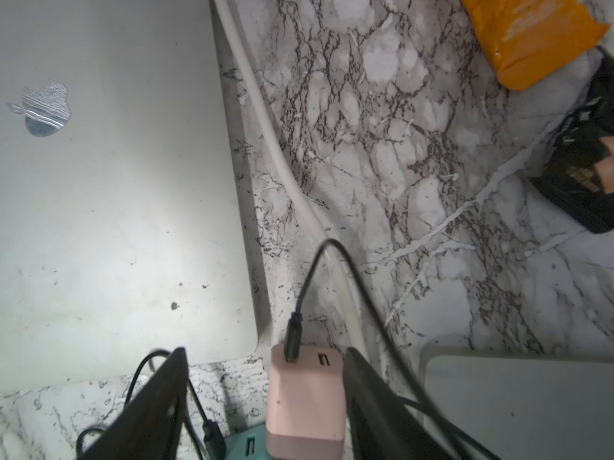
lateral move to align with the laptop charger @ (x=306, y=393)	right by 1.9 cm
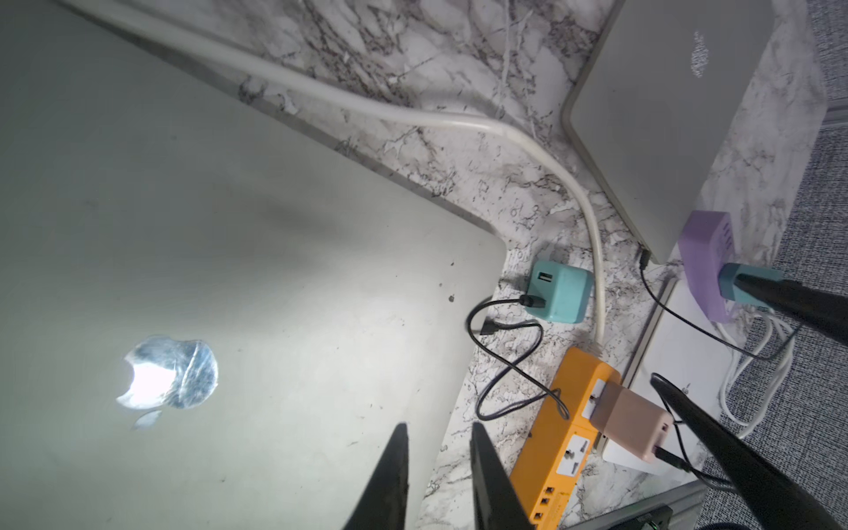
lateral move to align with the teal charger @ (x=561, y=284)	right by 8.9 cm
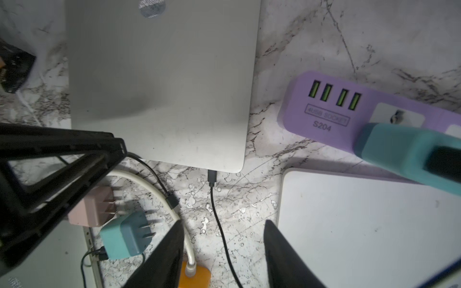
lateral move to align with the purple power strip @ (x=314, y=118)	right by 7.5 cm
